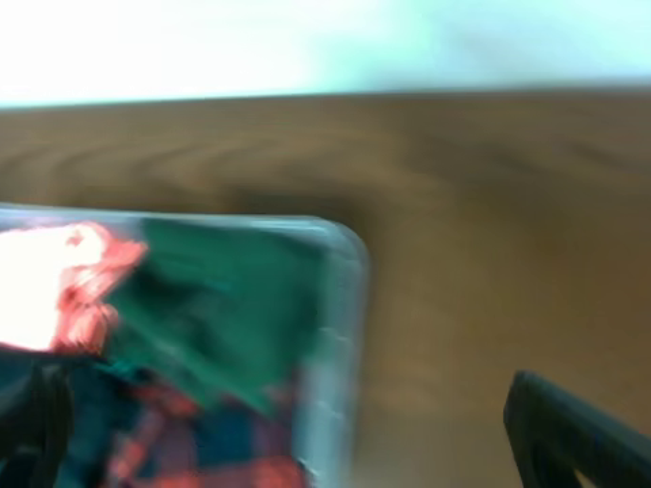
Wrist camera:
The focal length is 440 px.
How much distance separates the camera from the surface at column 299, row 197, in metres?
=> 0.503 m.
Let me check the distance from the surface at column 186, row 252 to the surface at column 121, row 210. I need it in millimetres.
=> 230 mm.
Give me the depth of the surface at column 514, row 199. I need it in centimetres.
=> 47.5 cm.
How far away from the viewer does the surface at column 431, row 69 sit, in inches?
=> 19.3 in.
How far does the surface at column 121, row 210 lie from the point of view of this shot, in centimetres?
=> 52.1 cm.
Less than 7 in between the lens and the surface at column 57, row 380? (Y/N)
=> Y.
